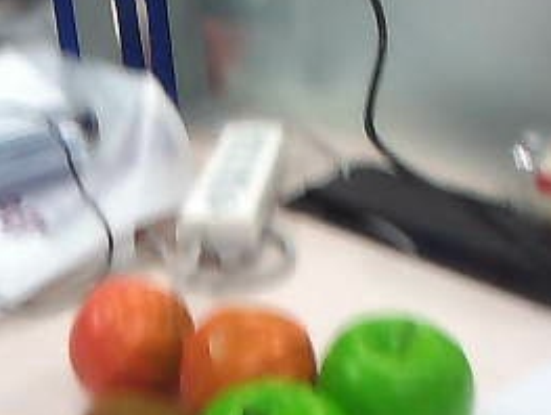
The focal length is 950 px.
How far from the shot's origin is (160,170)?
752mm

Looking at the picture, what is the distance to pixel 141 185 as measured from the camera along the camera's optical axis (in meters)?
0.733

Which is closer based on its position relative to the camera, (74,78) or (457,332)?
(457,332)

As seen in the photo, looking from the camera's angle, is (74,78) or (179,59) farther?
(179,59)

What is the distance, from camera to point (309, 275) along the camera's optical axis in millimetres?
691

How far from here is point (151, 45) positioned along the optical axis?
3.184 ft

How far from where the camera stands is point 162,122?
2.610 feet

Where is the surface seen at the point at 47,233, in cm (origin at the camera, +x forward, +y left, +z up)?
(71.3, 17.3, -2.0)

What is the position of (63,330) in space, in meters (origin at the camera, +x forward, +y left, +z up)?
(0.650, 0.146, -0.085)

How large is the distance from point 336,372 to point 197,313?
7.55 inches

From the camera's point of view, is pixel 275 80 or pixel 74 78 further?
pixel 275 80

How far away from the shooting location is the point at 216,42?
3.295 feet

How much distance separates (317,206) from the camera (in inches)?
30.62

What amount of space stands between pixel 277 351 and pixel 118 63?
1.712 ft

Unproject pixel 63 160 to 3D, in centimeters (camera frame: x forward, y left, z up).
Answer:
(78.0, 17.6, 3.9)

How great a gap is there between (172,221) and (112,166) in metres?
0.074

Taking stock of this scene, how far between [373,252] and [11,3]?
0.566 m

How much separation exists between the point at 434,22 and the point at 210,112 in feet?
0.969

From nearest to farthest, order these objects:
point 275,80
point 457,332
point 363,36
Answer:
point 457,332 < point 363,36 < point 275,80

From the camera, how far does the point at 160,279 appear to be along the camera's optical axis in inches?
27.50

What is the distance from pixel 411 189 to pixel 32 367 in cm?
34.0

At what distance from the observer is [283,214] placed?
2.557ft

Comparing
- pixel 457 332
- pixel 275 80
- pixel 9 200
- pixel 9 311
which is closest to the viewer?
pixel 457 332
